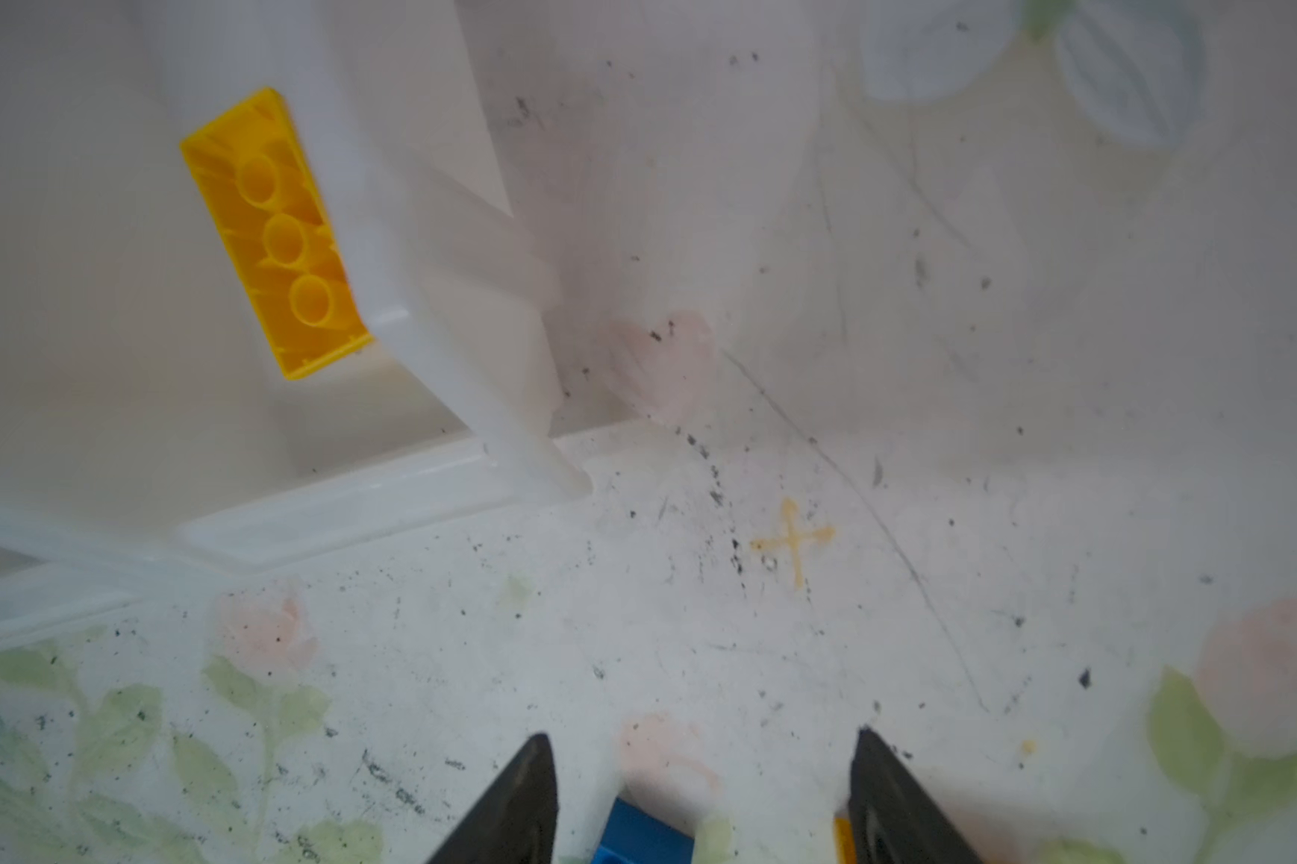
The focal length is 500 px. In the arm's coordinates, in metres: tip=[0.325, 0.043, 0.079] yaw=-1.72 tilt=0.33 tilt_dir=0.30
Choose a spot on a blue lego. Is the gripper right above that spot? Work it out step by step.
Blue lego: at (644, 853)
Going straight down, the gripper lands at: (738, 597)
Offset right in the image ≈ -0.028 m
Offset up in the image ≈ -0.080 m
Image right, in the arm's axes = (cos(yaw), sin(yaw)) = (cos(-1.72), sin(-1.72)) = (-0.149, -0.989)
Image up, in the arm's axes = (-sin(yaw), cos(yaw)) = (0.989, -0.149)
Move = offset right × image right + offset up × image up = -0.028 × (-0.149, -0.989) + (-0.080) × (0.989, -0.149) = (-0.075, 0.040) m
Goal = tip + move = (0.325, 0.043) + (-0.075, 0.040) = (0.250, 0.083) m
Distance to move = √((-0.075)² + 0.040²) = 0.085 m
Lined up (within 0.02 m)? 0.085 ≥ 0.02, so no
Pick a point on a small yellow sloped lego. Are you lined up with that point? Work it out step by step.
Small yellow sloped lego: at (241, 154)
Going straight down, the gripper lands at: (738, 597)
Offset right in the image ≈ -0.126 m
Offset up in the image ≈ 0.118 m
Image right, in the arm's axes = (cos(yaw), sin(yaw)) = (cos(-1.72), sin(-1.72)) = (-0.149, -0.989)
Image up, in the arm's axes = (-sin(yaw), cos(yaw)) = (0.989, -0.149)
Move = offset right × image right + offset up × image up = -0.126 × (-0.149, -0.989) + 0.118 × (0.989, -0.149) = (0.135, 0.107) m
Goal = tip + move = (0.325, 0.043) + (0.135, 0.107) = (0.460, 0.150) m
Distance to move = √(0.135² + 0.107²) = 0.172 m
Lined up (within 0.02 m)? 0.172 ≥ 0.02, so no
